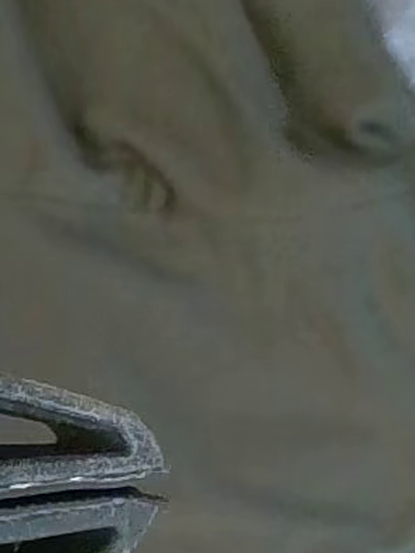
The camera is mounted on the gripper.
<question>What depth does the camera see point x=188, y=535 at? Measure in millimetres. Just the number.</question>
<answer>265</answer>
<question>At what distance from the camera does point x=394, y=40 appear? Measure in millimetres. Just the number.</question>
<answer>270</answer>
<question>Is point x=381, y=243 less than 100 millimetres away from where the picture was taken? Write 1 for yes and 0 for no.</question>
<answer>0</answer>
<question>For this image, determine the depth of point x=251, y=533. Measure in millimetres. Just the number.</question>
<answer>269</answer>
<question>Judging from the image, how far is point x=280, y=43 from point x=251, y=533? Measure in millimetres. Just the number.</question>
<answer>139</answer>
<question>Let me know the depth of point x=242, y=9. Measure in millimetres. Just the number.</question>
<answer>260</answer>
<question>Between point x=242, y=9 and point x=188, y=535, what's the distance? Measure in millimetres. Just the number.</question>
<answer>148</answer>
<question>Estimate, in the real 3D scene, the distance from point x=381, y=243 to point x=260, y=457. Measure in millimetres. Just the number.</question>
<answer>69</answer>
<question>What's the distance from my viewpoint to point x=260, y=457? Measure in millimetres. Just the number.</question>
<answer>264</answer>
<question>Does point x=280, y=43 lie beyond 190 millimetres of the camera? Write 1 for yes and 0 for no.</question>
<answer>1</answer>
